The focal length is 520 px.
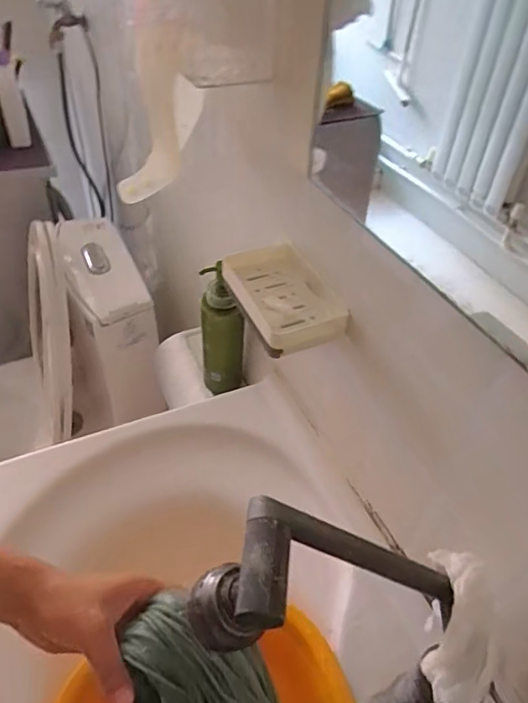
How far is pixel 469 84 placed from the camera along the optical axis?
7.462 feet

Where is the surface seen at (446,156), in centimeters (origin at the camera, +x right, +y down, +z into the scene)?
(83.0, -89.1, 236.9)

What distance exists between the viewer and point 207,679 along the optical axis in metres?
0.356

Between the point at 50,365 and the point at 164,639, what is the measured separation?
1.081 m

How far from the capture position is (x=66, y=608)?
1.196 ft

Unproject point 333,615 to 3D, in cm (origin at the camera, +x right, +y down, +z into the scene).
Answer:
(7.1, 27.2, 53.6)

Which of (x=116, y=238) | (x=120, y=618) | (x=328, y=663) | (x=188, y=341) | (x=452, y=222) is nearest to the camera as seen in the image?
(x=120, y=618)

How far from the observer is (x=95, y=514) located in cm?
63.3

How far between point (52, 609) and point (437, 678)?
26.7 centimetres

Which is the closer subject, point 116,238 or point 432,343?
point 432,343

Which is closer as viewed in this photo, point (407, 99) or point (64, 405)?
point (64, 405)

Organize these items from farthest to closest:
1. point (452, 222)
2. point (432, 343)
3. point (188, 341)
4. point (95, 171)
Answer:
point (452, 222)
point (95, 171)
point (188, 341)
point (432, 343)

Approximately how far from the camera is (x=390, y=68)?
2405mm

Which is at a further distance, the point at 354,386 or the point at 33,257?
the point at 33,257

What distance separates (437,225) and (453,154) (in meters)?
0.325

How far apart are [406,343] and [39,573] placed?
18.36 inches

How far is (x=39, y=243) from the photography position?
106.4 cm

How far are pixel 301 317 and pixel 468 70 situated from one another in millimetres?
2252

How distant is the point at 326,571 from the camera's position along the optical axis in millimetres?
545

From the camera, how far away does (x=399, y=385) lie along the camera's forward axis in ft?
2.136

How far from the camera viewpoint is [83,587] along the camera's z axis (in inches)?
14.98

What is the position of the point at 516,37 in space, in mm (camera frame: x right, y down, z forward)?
(997, -1242, 2053)

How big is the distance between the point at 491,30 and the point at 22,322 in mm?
2124
